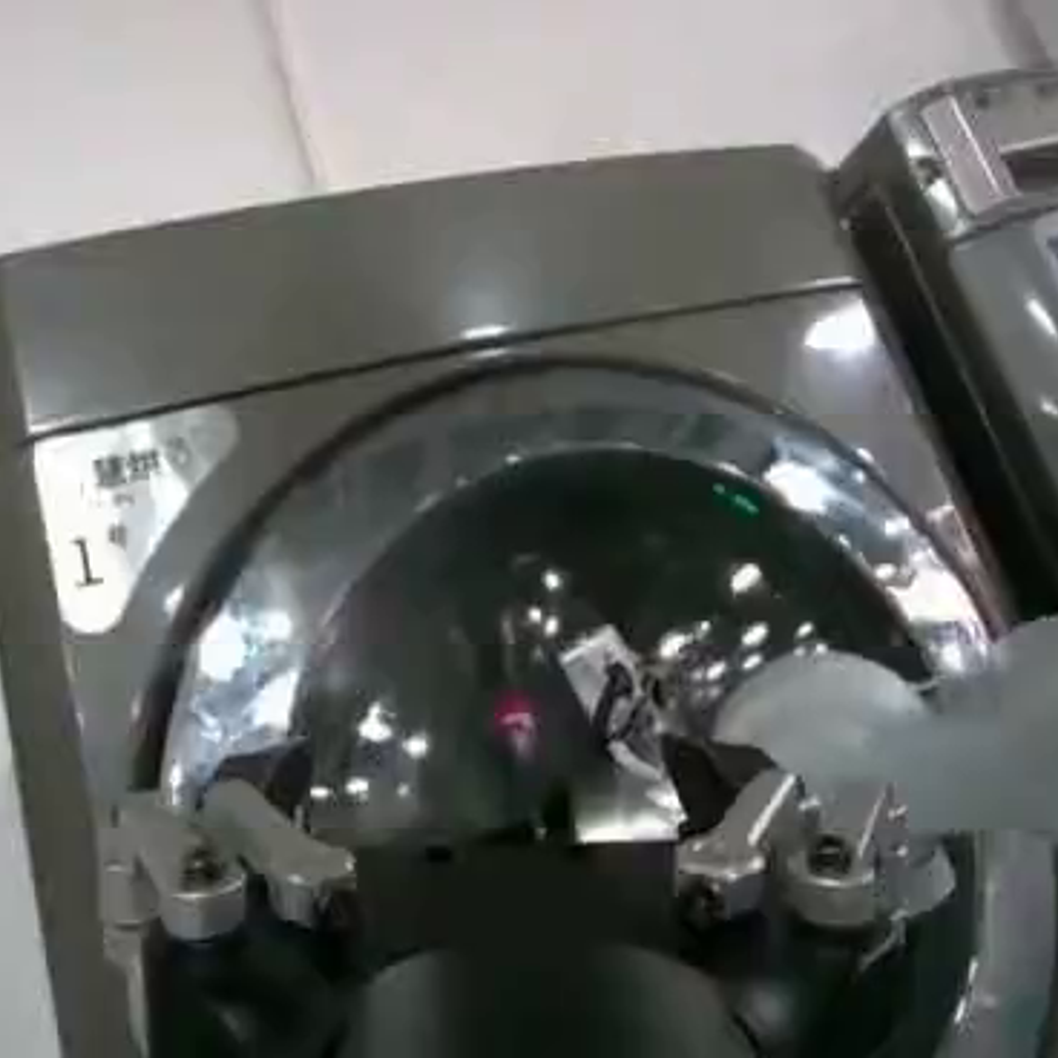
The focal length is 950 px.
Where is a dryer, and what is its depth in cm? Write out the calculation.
Pixel: (452, 458)
Endpoints: (14, 727), (988, 577)
Apparent size = √((988 − 14)² + (727 − 577)²) = 985 px
Physical size ≈ 57.0 cm
Depth = focal length × physical size / apparent size = 950 × 57.0 / 985 = 55.0 cm
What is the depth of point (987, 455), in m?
0.685
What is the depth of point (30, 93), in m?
1.304
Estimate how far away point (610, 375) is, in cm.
58.5
